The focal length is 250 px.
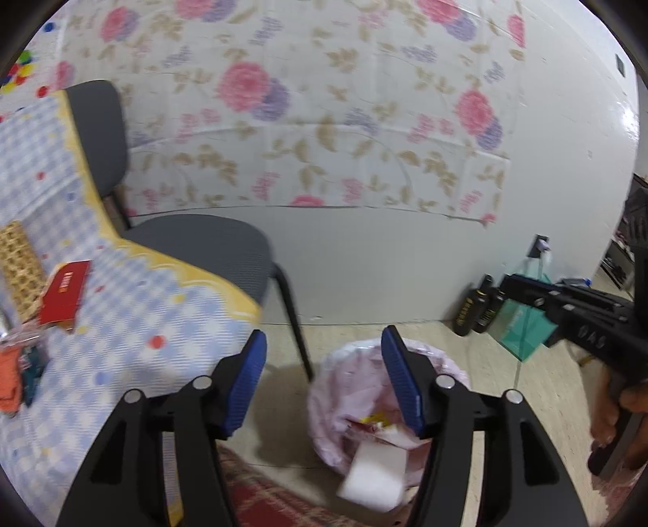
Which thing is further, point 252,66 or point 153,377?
point 252,66

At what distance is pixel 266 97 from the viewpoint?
0.40 m

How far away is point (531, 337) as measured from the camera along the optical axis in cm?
62.3

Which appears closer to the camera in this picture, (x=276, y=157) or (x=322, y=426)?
(x=322, y=426)

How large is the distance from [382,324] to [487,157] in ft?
2.02

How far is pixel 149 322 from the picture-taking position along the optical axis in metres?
0.20

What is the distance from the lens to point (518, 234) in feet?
1.98

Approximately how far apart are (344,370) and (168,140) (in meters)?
0.61

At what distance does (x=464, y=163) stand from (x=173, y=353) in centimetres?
64.7

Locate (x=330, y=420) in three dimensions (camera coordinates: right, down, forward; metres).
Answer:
(0.010, 0.222, 0.329)

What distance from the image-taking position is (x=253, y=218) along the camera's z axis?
0.57 meters

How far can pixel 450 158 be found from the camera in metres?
0.48

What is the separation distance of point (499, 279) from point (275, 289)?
29.70 inches

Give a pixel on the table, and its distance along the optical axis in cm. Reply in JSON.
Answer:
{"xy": [134, 324], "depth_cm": 19.5}

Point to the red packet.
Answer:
[65,294]

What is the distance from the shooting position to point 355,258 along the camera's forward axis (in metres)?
0.65

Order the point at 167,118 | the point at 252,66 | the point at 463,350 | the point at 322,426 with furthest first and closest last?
the point at 463,350 > the point at 167,118 > the point at 252,66 > the point at 322,426

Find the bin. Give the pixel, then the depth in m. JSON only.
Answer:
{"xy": [365, 410], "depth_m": 0.407}

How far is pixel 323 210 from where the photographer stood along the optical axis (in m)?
0.56

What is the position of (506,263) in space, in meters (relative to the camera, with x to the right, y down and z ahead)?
(0.617, -0.034, 0.674)
